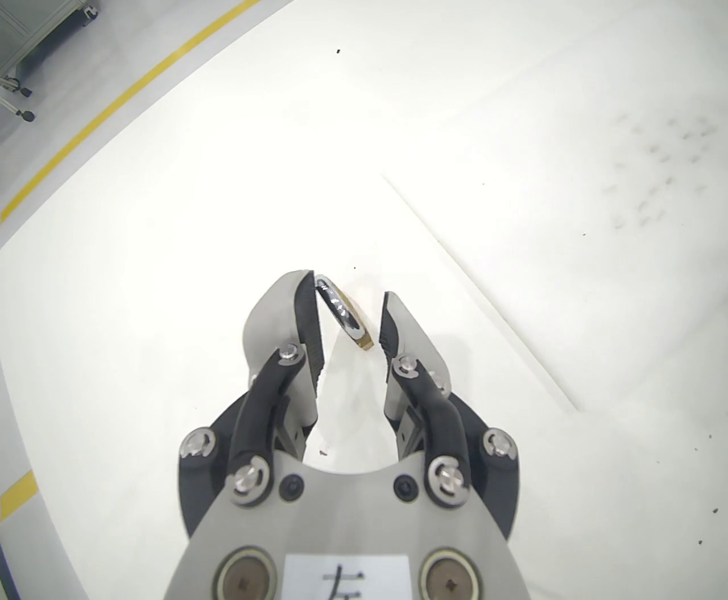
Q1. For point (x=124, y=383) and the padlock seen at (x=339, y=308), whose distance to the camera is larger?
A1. point (x=124, y=383)

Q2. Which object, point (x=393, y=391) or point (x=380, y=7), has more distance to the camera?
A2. point (x=380, y=7)

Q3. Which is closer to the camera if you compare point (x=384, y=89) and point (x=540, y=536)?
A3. point (x=540, y=536)

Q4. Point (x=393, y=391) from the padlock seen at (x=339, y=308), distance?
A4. 5 centimeters

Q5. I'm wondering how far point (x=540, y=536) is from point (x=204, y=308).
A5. 26 centimeters

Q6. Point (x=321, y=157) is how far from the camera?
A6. 20 centimeters

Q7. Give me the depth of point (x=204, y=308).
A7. 20 centimeters

